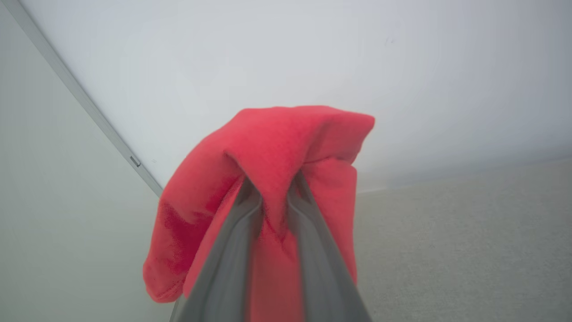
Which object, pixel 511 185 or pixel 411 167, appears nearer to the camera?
pixel 511 185

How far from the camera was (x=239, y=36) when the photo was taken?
419 millimetres

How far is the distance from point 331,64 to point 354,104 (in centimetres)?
10.4

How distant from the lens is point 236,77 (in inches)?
18.50

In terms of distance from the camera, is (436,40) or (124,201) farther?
(124,201)

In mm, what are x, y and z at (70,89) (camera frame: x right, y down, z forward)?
(-458, -139, 445)

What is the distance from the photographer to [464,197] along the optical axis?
1.279ft

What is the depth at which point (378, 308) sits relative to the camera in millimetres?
281

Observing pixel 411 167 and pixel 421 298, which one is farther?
pixel 411 167

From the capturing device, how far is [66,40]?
1.392 ft

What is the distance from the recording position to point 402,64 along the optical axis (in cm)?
42.5

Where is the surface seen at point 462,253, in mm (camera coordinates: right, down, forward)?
(260, 146, 310)

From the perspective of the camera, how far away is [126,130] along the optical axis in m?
0.514

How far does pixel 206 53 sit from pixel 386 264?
49.9 centimetres

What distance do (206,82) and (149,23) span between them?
0.148 metres

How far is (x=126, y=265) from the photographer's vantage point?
18.57 inches

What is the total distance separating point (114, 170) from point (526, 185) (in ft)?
2.741
